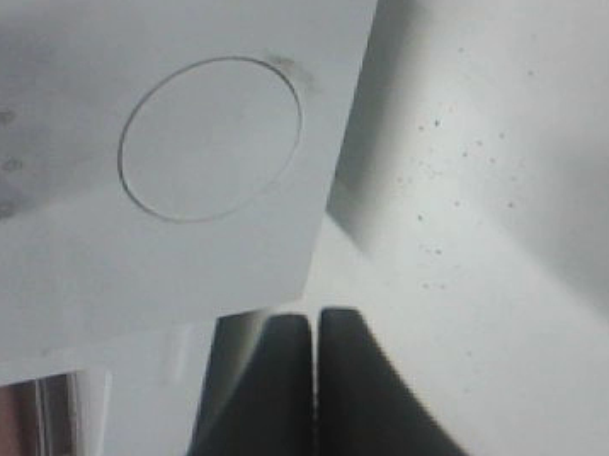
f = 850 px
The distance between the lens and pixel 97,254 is 6 inches.
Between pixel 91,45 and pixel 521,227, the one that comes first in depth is pixel 91,45.
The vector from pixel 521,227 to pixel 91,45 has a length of 3 inches.
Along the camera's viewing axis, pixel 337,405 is 4 inches out.
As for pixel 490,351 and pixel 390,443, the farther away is pixel 490,351.
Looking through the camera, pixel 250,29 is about 6 inches away.
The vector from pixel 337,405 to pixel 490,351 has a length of 3 inches.
